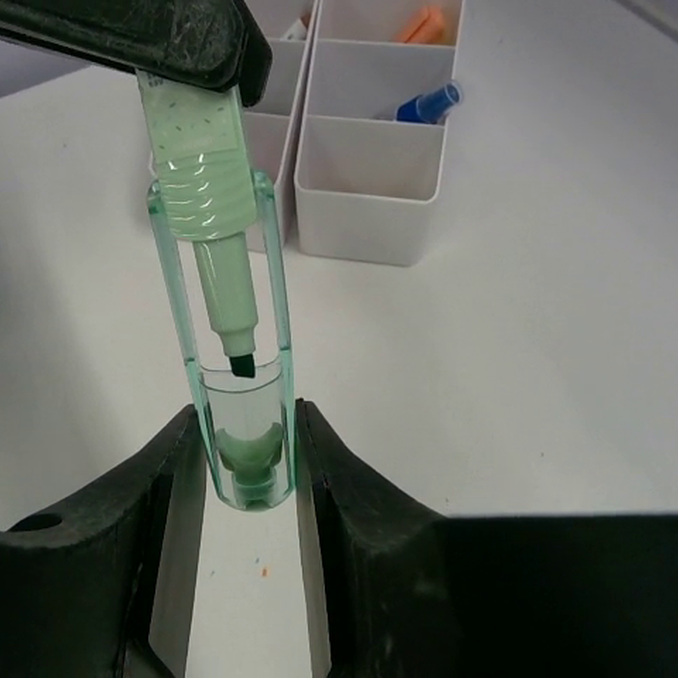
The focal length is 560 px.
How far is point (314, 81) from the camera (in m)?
0.38
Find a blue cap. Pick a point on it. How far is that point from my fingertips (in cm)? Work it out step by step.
Where the fingertips would meet: pixel (251, 415), depth ≈ 14.9 cm
Blue cap: pixel (427, 109), depth ≈ 35.5 cm
Ahead = object depth - fingertip depth = 35.5 - 14.9 = 20.6 cm
Right of the fingertips ≈ 10.5 cm
Down from the fingertips ≈ -16.8 cm
Distance = sqrt(ahead^2 + right^2 + down^2) = sqrt(20.6^2 + 10.5^2 + (-16.8)^2) = 28.6 cm
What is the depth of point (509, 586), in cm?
3.1
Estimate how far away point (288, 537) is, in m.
0.33
